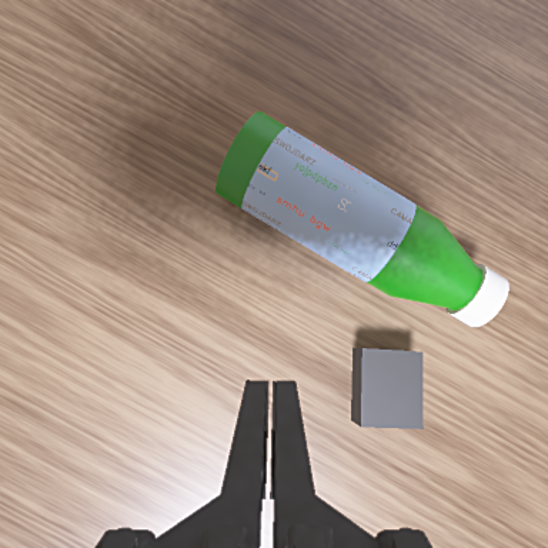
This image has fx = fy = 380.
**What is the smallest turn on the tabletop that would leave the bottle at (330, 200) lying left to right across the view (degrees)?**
30°

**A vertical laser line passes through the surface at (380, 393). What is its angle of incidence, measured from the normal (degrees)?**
0°

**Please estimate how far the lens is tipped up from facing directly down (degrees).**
11°

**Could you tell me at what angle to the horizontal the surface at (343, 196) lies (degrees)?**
4°

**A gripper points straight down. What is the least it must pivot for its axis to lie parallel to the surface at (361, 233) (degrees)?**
60°

